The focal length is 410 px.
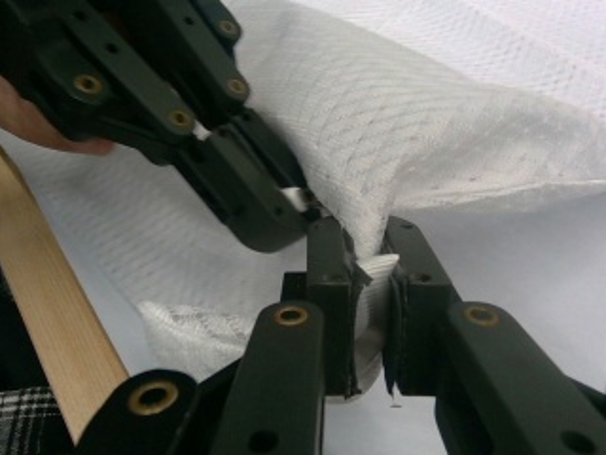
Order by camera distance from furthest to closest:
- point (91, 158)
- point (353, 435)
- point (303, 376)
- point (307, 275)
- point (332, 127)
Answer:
point (91, 158)
point (353, 435)
point (332, 127)
point (307, 275)
point (303, 376)

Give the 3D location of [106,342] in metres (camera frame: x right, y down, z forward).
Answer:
(-0.088, 0.052, 0.190)

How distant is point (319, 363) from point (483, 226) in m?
0.151

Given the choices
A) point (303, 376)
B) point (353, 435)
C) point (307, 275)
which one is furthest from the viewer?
point (353, 435)

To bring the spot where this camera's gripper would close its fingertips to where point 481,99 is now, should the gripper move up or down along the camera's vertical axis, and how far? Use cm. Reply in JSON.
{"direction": "up", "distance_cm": 4.8}

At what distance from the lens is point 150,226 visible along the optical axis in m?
0.205

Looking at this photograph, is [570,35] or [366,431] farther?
[570,35]

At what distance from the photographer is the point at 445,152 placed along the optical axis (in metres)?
0.126

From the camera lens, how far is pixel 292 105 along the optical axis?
127mm

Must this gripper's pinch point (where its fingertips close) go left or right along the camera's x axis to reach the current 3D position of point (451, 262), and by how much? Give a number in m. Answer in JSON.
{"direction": "right", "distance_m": 0.051}

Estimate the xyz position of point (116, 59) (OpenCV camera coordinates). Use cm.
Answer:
(-5.0, -4.5, 11.3)

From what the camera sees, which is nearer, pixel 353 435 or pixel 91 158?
pixel 353 435

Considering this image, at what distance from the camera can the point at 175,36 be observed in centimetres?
12.8

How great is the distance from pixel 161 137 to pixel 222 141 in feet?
0.054

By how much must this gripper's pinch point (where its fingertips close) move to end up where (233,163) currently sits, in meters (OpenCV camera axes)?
(-0.034, -0.024, 0.007)

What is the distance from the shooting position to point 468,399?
0.200 ft

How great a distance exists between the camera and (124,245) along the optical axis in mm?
203

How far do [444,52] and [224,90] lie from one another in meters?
0.179

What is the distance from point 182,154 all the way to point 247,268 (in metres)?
0.076

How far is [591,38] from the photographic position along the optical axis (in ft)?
0.758

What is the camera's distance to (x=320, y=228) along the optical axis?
0.099m

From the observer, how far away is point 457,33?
257 millimetres

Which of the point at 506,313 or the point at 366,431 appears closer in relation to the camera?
the point at 506,313

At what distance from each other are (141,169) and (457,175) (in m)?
0.158

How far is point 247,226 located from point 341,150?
0.037 m

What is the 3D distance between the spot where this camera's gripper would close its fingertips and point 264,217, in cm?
2.9

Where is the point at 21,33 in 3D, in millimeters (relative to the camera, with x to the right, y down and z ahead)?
(-71, -49, 108)
